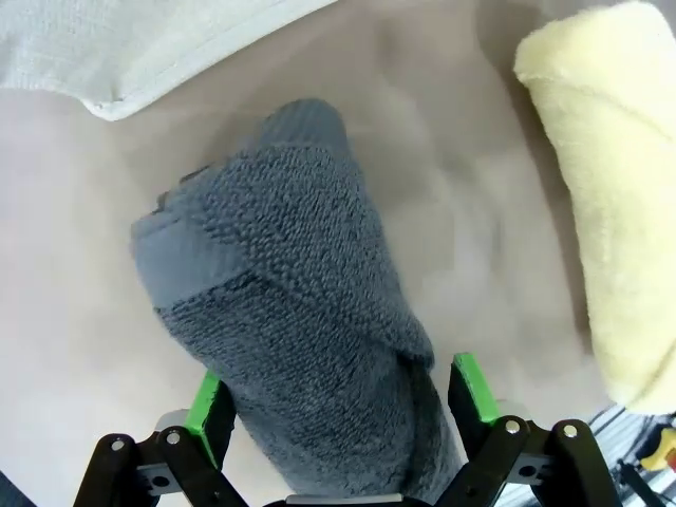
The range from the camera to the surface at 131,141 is one hundred forty-six millimetres.
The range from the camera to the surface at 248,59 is one hundred forty-one millimetres.
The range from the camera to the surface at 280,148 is ninety-two millimetres.
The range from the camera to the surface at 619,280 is one hundred forty-four millimetres.
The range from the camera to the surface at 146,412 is one hundred eighty-six millimetres.
